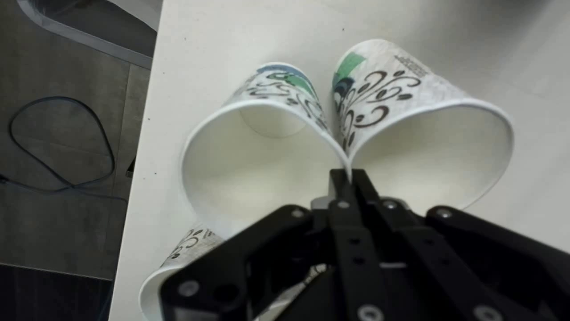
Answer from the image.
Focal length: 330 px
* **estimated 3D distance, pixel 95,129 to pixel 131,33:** 32.9 inches.
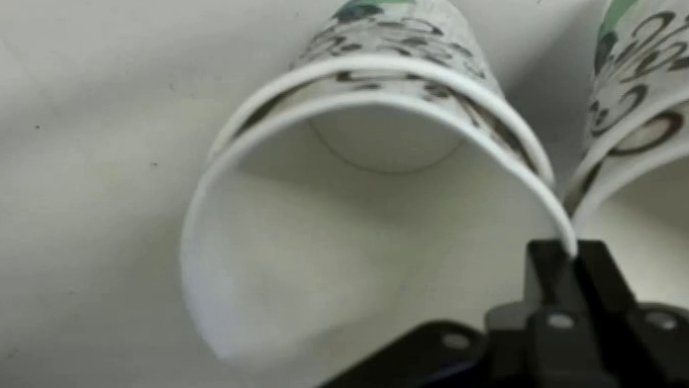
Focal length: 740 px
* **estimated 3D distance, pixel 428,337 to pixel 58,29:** 9.6 inches.
